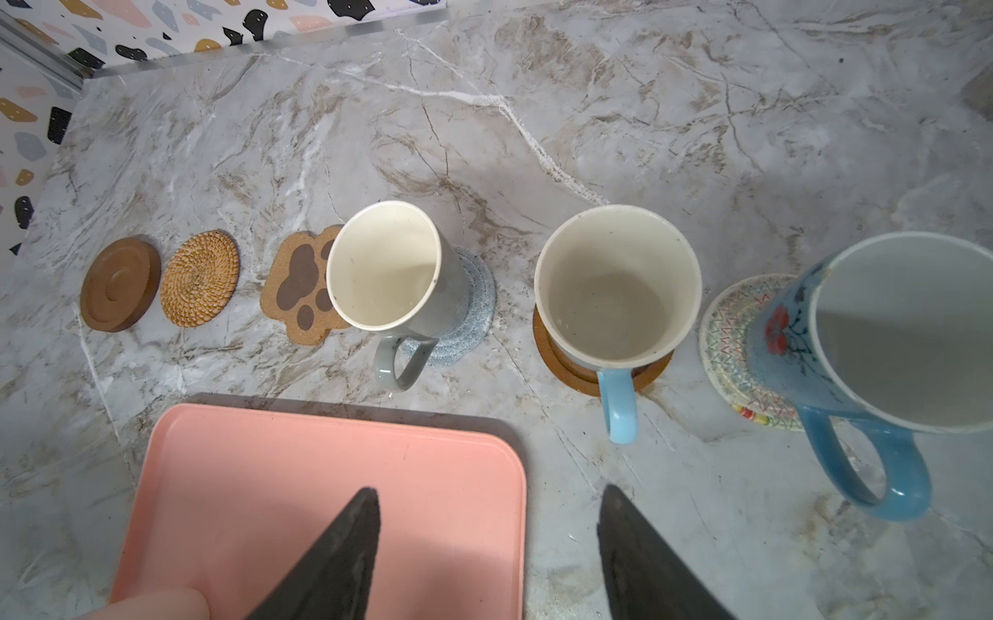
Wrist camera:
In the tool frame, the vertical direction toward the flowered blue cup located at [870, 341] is down.
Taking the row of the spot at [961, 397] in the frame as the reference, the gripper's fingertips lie below it.
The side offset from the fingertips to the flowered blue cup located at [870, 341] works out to 23 cm right.
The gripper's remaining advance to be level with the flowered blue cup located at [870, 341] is 11 cm.
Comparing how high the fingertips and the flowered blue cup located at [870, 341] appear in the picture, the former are lower.
